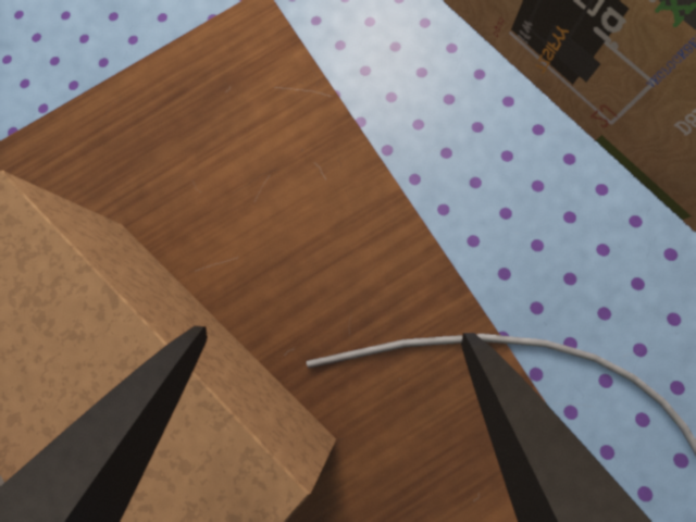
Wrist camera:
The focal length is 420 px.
Query: how about the point at (393, 278), is it farther than 160 mm from the camera
Result: Yes
Query: Please give distance of the box at (103, 330) from the point at (92, 271). I need it in mm. A rough figure will do.
Result: 26 mm
Query: What's the depth of the point at (195, 467) in this frame? I need it in mm. A rough figure will do.
Result: 160 mm
